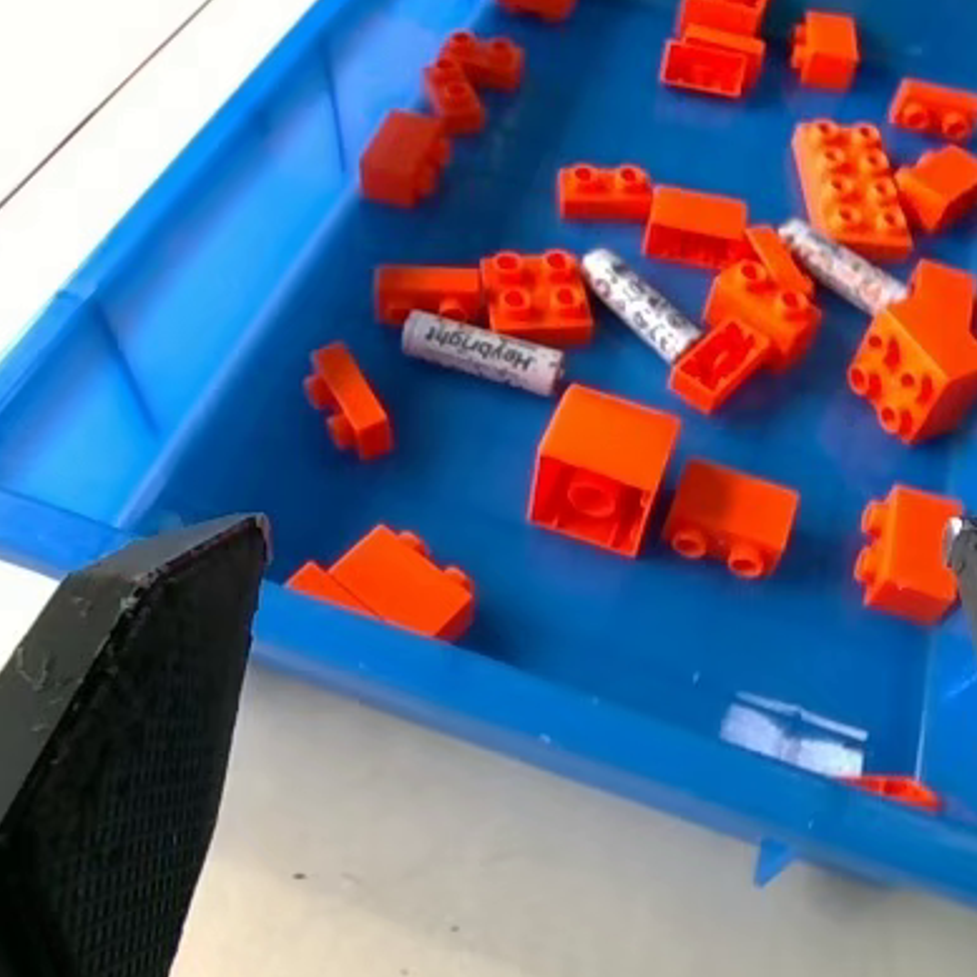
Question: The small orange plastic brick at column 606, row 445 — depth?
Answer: 9.2 inches

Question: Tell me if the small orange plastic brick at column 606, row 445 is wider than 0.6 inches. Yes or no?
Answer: yes

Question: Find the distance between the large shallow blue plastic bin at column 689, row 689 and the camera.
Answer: 9.1 inches

